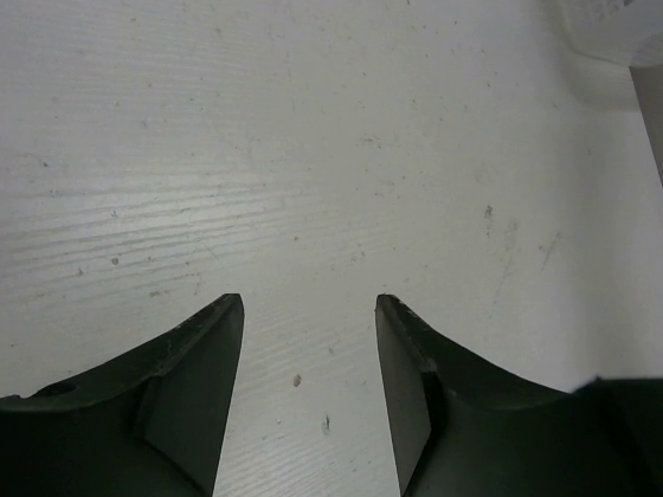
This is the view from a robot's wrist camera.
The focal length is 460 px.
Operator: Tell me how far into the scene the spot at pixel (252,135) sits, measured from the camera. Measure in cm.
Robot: The distance between the lens and the spot at pixel (252,135) is 23.0 cm.
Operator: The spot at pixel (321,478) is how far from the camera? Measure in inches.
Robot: The distance between the lens and the spot at pixel (321,478) is 8.6 in.
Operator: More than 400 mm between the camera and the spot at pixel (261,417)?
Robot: No.
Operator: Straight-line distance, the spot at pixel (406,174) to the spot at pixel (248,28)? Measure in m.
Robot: Measured in 3D, the distance from the spot at pixel (406,174) to the spot at pixel (248,28) is 0.125 m.
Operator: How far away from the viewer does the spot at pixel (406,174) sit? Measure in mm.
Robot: The spot at pixel (406,174) is at a depth of 293 mm.
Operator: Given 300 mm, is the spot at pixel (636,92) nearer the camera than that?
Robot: No.
